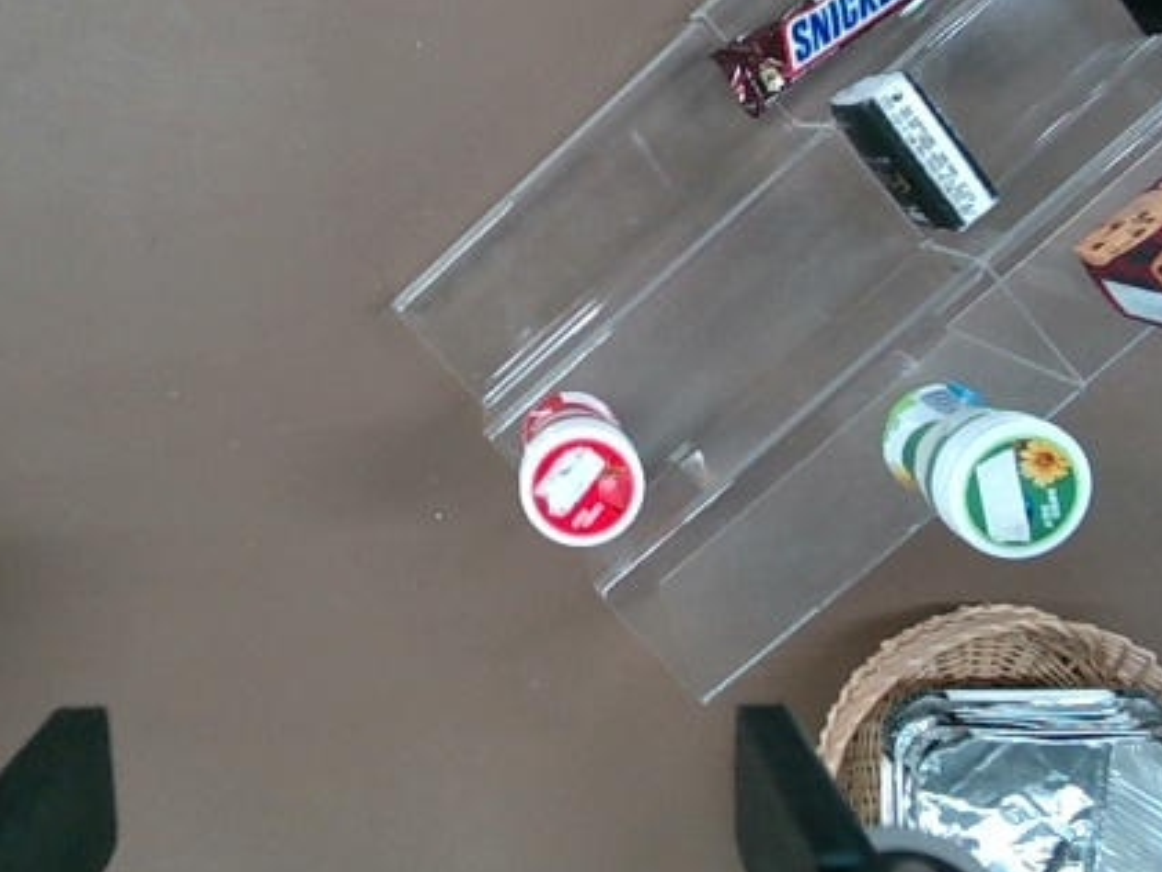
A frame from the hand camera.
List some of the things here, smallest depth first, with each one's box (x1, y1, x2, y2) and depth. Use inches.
white red-labeled container: [883, 384, 1093, 560], 14.8 in
white red-labeled container: [519, 392, 646, 546], 17.5 in

